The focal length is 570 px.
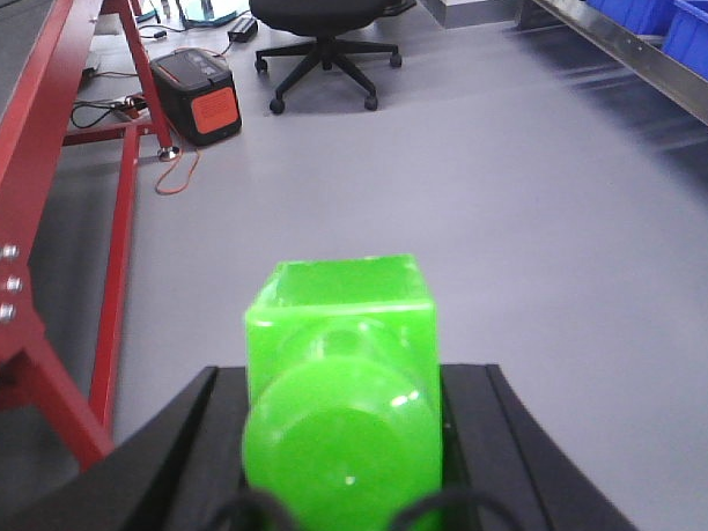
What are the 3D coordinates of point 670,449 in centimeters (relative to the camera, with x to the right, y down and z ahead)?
(66.4, 38.6, 125.1)

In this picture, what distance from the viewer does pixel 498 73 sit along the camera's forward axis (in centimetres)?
245.9

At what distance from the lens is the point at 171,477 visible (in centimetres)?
8.7

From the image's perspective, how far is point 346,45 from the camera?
244.1 cm

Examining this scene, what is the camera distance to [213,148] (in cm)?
213.9

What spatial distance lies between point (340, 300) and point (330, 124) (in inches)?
86.66

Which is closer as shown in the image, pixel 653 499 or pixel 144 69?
pixel 653 499

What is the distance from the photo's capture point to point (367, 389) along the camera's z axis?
8.6 cm

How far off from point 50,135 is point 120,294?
24.80 inches

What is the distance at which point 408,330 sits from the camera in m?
0.10

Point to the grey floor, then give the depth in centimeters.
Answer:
(504,197), 186.7 centimeters

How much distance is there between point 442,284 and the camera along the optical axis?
1.60m

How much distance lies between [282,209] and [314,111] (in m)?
0.62

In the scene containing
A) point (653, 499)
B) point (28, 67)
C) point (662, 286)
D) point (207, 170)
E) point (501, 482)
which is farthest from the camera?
point (207, 170)

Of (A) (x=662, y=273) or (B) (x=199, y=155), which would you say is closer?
(A) (x=662, y=273)

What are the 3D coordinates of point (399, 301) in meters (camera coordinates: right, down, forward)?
(0.008, 0.006, 0.098)

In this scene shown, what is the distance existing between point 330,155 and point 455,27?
122.3cm

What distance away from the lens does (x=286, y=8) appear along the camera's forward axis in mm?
2032
